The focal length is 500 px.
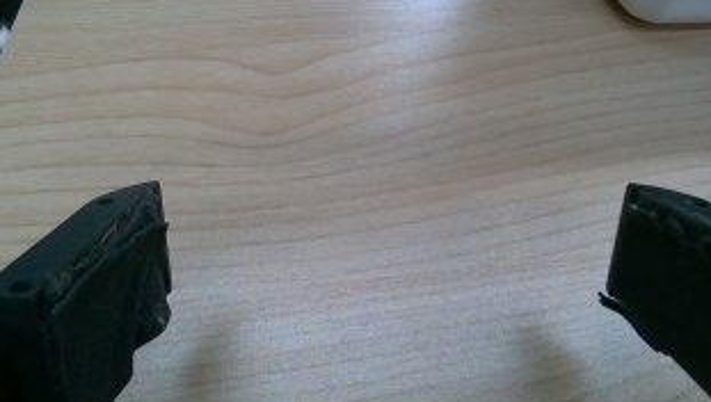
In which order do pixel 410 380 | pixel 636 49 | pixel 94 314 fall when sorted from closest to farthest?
1. pixel 94 314
2. pixel 410 380
3. pixel 636 49

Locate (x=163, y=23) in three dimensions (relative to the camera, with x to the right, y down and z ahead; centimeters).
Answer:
(-6.6, -6.1, 16.6)

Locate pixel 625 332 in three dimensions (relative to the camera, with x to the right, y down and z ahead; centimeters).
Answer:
(5.9, 2.9, 11.1)

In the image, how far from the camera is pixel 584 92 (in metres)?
0.152

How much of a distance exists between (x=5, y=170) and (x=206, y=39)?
0.072 metres

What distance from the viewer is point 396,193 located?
130 millimetres

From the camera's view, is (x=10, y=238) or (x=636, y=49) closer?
(x=10, y=238)

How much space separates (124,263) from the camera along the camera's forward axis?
73 mm

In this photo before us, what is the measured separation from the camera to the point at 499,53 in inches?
6.35

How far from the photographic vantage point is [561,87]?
153 millimetres

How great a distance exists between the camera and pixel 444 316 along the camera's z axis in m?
0.112

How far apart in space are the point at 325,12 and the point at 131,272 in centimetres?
12.6

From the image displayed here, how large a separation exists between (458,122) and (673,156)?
0.193 feet

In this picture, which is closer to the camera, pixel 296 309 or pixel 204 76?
pixel 296 309

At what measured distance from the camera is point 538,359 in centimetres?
10.7

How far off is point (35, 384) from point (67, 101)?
110 mm

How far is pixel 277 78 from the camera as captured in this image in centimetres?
15.2

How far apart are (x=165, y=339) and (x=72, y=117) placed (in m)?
0.077

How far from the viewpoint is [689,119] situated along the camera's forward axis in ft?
0.480

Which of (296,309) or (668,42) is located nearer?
(296,309)

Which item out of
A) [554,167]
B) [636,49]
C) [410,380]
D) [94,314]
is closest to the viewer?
[94,314]

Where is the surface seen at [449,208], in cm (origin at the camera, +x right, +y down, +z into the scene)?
(2.4, 0.2, 12.8)

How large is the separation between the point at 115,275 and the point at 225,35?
11.4 centimetres
